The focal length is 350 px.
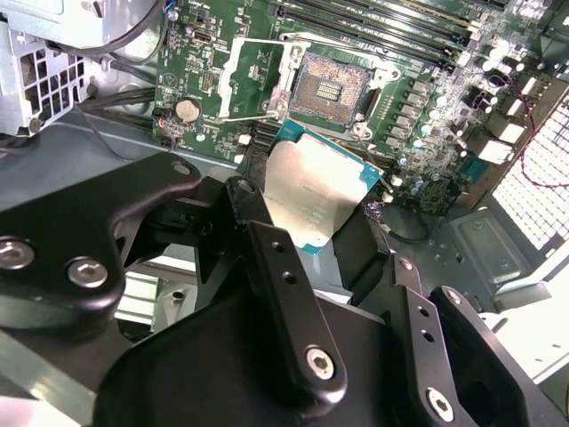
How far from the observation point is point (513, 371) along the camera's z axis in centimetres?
8.9

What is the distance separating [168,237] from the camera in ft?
0.350

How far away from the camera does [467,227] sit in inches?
11.87

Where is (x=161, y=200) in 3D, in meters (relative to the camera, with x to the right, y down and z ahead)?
(-0.032, -0.003, 0.093)

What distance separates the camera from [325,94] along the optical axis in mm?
298

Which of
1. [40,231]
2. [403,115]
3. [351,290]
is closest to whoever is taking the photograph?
[40,231]

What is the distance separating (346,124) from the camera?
31.1 centimetres

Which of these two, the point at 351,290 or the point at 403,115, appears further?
the point at 403,115

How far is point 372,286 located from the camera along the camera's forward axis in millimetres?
119

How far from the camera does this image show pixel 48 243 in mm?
64

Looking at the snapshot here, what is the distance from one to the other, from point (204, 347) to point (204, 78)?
0.273 metres

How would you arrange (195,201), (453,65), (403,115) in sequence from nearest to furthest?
(195,201) → (453,65) → (403,115)

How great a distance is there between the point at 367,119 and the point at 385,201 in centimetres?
8.2

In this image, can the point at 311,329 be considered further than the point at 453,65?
No

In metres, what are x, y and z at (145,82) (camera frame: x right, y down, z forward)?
(-0.124, -0.116, 0.314)

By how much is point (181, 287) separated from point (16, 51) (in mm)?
295

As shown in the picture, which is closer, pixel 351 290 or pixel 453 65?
pixel 351 290

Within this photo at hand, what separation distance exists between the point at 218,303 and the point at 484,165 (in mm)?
321

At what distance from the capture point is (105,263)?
66 millimetres

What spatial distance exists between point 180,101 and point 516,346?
1.078ft

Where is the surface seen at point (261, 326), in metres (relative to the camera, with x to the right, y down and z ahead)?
(-0.004, 0.024, 0.072)

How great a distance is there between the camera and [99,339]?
0.207 ft

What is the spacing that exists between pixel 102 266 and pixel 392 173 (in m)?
0.303
